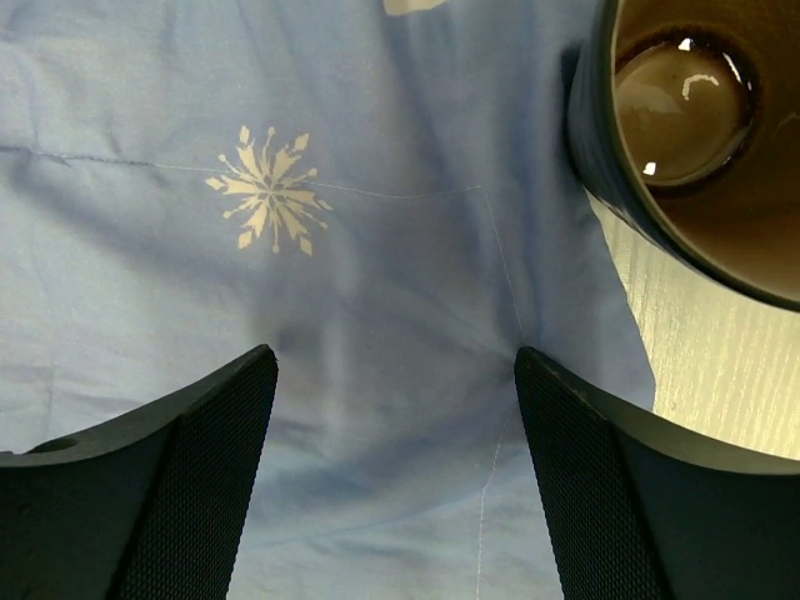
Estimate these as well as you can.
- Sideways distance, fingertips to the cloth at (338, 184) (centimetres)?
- left by 1.6 centimetres
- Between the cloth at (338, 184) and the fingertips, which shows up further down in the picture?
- the fingertips
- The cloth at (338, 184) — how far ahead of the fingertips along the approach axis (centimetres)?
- around 3.6 centimetres
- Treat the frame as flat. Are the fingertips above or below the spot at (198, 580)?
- above
